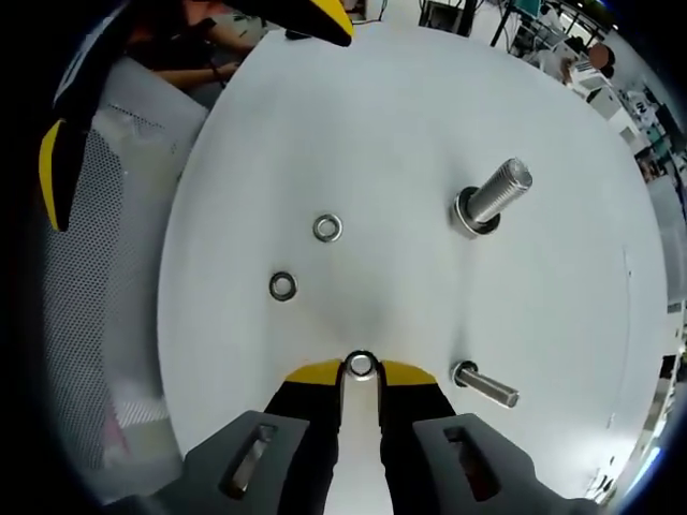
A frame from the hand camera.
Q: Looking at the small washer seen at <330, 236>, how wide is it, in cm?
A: Looks like 1.9 cm.
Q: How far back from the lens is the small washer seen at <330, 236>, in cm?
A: Looks like 14.6 cm.
